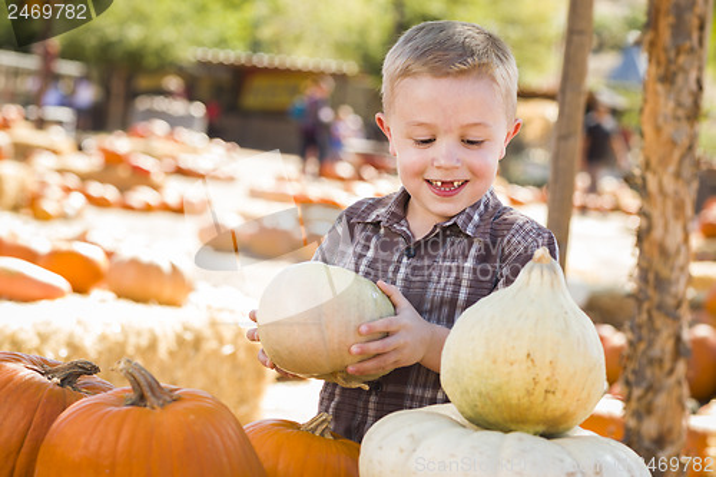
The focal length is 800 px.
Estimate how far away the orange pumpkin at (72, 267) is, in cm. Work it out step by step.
Edges: (54, 245), (101, 282)
Physical size ~ 31.2 cm
Size in the image = sqrt((101 - 54)**2 + (282 - 245)**2) = 60 px
Distance = focal length * physical size / size in the image = 800 * 31.2 / 60 = 416.0 cm
